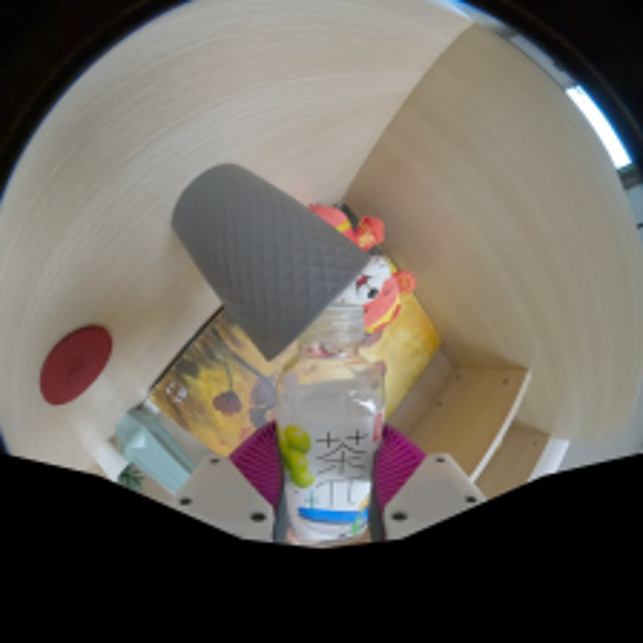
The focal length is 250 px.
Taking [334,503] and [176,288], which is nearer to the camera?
[334,503]

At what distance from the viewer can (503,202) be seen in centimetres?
21.8

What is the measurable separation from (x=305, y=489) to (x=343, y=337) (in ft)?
0.271

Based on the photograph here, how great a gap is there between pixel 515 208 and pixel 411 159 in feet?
0.507

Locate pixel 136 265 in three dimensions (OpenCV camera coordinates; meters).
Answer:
(-0.119, -0.035, 0.125)

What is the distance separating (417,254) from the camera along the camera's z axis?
1.386 feet

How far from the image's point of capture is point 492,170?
0.199 m

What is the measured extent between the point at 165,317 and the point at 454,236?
0.398 metres

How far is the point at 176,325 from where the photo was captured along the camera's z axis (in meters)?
0.273

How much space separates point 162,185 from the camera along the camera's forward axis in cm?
9.4

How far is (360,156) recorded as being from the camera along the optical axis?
0.304 metres

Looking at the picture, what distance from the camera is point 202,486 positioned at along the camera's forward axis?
73 millimetres

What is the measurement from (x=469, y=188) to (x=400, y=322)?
0.319 m

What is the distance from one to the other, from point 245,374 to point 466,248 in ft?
1.317

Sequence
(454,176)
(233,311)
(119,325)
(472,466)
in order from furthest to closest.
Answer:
1. (472,466)
2. (454,176)
3. (119,325)
4. (233,311)

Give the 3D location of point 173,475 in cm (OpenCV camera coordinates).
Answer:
(-23.3, 24.3, 28.2)

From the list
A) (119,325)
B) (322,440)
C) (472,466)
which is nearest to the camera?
(322,440)

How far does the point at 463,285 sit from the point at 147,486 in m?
0.784

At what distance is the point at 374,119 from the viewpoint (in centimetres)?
21.1

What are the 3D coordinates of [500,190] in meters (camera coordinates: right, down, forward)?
(0.214, -0.155, 0.210)

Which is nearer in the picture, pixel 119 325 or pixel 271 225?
pixel 271 225

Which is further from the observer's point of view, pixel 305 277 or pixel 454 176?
pixel 454 176

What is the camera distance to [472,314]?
42.1 cm
